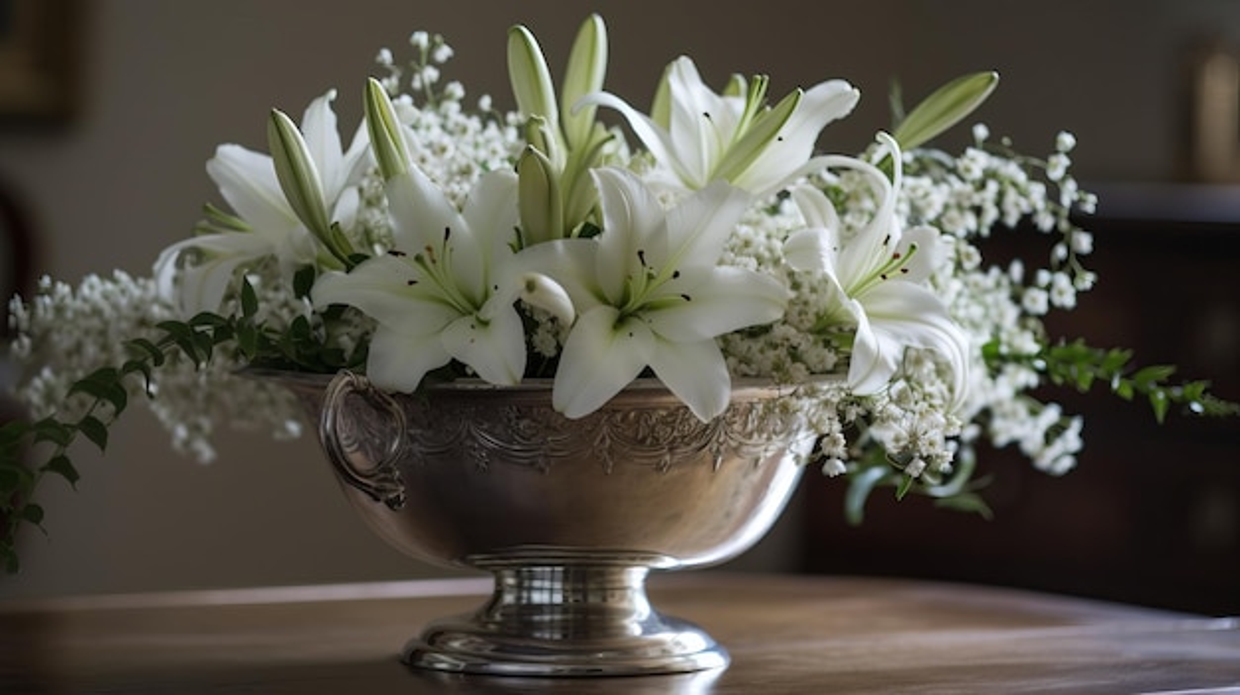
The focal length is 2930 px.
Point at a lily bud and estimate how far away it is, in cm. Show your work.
Position in the image: (583, 80)
Opposite edges: (571, 147), (595, 14)
Span in pixels = √((595 - 571)² + (147 - 14)²) = 135 px
True span ≈ 8.3 cm
Distance from the camera = focal length × true span / span in pixels = 2930 × 8.3 / 135 = 180.1 cm
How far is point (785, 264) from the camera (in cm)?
171.4
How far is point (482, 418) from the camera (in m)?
1.686
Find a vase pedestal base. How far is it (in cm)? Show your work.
Position in the image: (565, 624)
Opposite edges: (407, 644), (700, 628)
Span in pixels = √((700 - 407)² + (644 - 628)²) = 293 px
True span ≈ 17.7 cm
Distance from the camera = focal length × true span / span in pixels = 2930 × 17.7 / 293 = 177.0 cm
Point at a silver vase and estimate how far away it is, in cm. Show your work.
Position in the image: (557, 511)
Opposite edges: (343, 488), (763, 531)
Span in pixels = √((763 - 343)² + (531 - 488)²) = 422 px
True span ≈ 24.8 cm
Distance from the camera = focal length × true span / span in pixels = 2930 × 24.8 / 422 = 172.2 cm
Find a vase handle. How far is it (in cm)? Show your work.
Position in the image: (363, 436)
Opposite edges: (341, 371), (389, 507)
Span in pixels = √((389 - 341)² + (507 - 371)²) = 144 px
True span ≈ 8.4 cm
Distance from the camera = focal length × true span / span in pixels = 2930 × 8.4 / 144 = 170.9 cm
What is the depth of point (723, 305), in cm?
164.1
